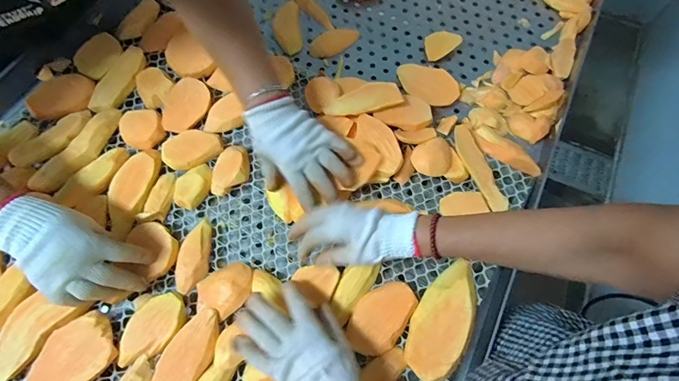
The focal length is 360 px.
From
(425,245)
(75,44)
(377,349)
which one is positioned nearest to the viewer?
(425,245)

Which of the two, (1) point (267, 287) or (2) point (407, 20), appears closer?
(1) point (267, 287)

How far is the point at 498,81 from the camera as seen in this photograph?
25.55 inches

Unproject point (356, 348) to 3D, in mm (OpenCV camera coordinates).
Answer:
(22, 203, 456)

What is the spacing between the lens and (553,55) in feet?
2.124

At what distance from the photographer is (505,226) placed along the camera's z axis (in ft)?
1.226

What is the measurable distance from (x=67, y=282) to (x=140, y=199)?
15.3 centimetres

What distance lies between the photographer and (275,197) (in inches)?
21.63

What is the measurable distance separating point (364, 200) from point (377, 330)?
0.195 m

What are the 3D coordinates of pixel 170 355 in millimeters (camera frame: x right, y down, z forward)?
(-214, 210, 452)

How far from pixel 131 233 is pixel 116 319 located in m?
0.118

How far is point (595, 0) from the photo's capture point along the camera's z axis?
0.690 m

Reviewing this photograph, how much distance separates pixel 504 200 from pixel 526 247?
6.85 inches

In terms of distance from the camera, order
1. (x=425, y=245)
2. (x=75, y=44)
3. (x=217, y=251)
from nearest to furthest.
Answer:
(x=425, y=245) → (x=217, y=251) → (x=75, y=44)

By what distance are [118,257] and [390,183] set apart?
0.393 meters

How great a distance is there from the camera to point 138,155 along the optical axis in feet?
1.855

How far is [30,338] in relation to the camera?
0.452 meters

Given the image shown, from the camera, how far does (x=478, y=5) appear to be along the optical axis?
0.722 meters

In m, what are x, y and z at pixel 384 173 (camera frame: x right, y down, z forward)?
(0.068, -0.026, 0.542)

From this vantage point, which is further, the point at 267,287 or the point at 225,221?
the point at 225,221

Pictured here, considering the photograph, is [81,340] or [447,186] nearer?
[81,340]

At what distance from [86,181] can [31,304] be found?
0.178 meters

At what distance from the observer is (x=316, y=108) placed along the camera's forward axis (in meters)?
0.595
